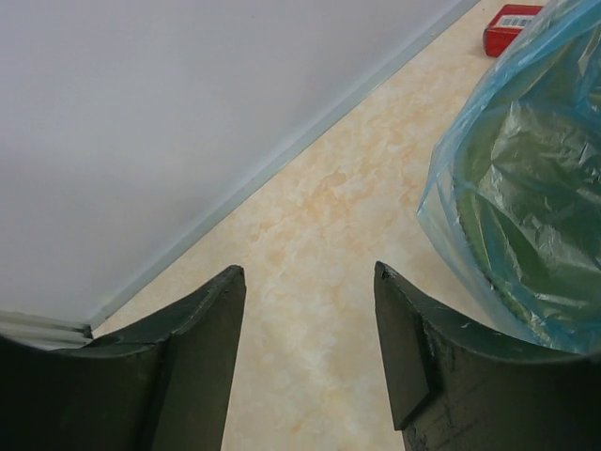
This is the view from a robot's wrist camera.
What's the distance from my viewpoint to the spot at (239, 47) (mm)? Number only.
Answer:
446
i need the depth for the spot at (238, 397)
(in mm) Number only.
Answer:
456
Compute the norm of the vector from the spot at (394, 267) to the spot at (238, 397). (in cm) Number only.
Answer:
25.2
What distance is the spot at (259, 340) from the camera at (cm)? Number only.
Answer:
47.5
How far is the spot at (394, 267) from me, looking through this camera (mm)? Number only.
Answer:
438
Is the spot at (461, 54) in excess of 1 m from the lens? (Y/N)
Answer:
N.
